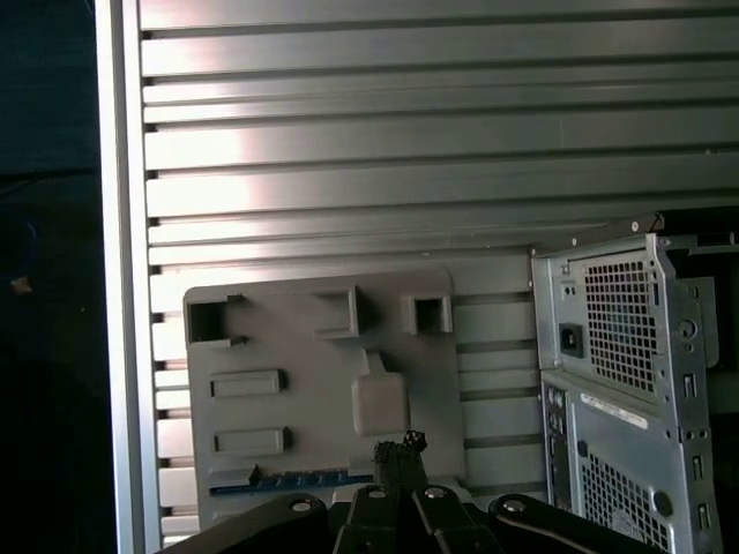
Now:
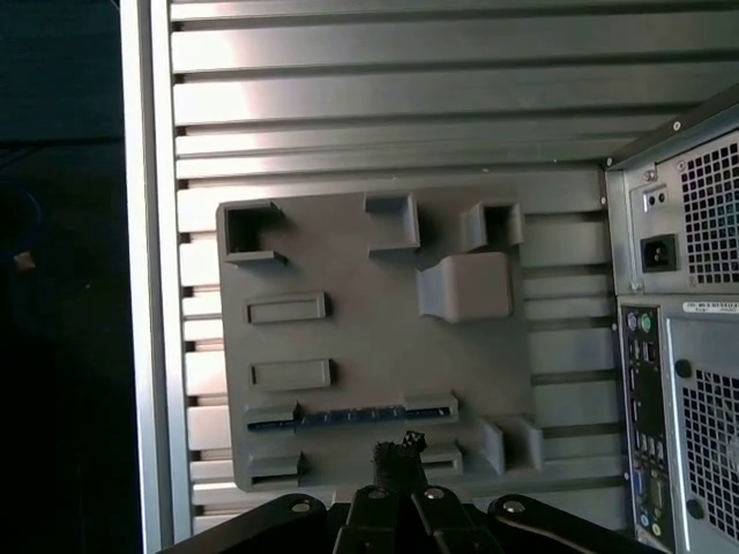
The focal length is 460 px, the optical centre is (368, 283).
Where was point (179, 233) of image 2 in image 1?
[152, 314]
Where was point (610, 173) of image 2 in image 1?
[536, 260]
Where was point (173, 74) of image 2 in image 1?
[146, 170]
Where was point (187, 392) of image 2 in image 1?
[159, 455]
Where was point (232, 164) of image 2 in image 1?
[198, 252]
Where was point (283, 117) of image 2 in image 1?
[244, 209]
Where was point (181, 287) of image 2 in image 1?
[154, 362]
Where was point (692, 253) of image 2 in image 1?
[592, 346]
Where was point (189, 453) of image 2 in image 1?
[161, 509]
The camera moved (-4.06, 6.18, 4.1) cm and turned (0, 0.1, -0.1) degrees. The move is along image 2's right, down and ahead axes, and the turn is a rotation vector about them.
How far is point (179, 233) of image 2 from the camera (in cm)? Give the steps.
In image 1: (152, 314)
Lens distortion: small
With the camera's turn undone = (152, 314) rotated by (0, -0.1, 0.1) degrees = (151, 314)
Shift in y = 314 - 233 = 81 px
Pixels from centre = 314 - 283 = 31 px
Depth = (focal length * move down - pixels from centre * move ahead) / shift = (460 * 6.18 - 31 * 4.1) / 81 = (2842.8 - 127.1) / 81 = 2715.7 / 81 = 33.5 cm
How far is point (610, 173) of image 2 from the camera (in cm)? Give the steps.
In image 1: (536, 260)
Lens distortion: small
With the camera's turn undone = (536, 260) rotated by (0, -0.1, 0.1) degrees = (535, 260)
Shift in y = 260 - 173 = 87 px
Pixels from centre = 260 - 283 = -23 px
Depth = (focal length * move down - pixels from centre * move ahead) / shift = (460 * 6.18 - (-23) * 4.1) / 87 = (2842.8 - (-94.3)) / 87 = 2937.1 / 87 = 33.8 cm
